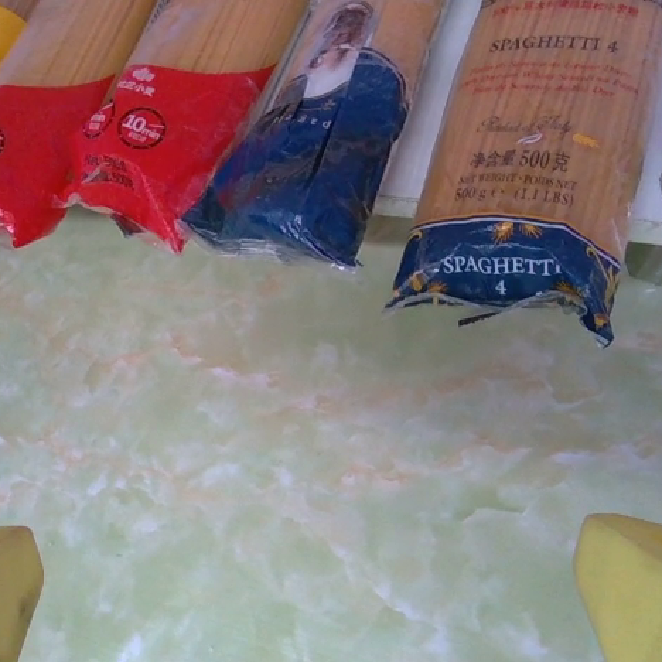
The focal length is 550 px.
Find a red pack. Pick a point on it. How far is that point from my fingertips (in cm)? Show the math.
Where the fingertips would meet: at (307, 547), depth ≈ 9.3 cm
Red pack: at (146, 154), depth ≈ 23.9 cm
Ahead = object depth − fingertip depth = 23.9 − 9.3 = 14.6 cm
Right of the fingertips ≈ -6.7 cm
Down from the fingertips ≈ -11.4 cm
Distance = √(ahead² + right² + down²) = √(14.6² + (-6.7)² + (-11.4)²) = 19.7 cm
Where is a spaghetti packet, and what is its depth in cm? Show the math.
Position in the image: (539, 154)
Edge pixels: (441, 131), (640, 170)
Span in pixels = √((640 − 441)² + (170 − 131)²) = 203 px
Actual span ≈ 7.3 cm
Depth = focal length × actual span / span in pixels = 550 × 7.3 / 203 = 19.8 cm
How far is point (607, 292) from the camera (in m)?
0.181
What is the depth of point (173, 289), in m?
0.337
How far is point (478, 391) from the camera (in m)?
0.265
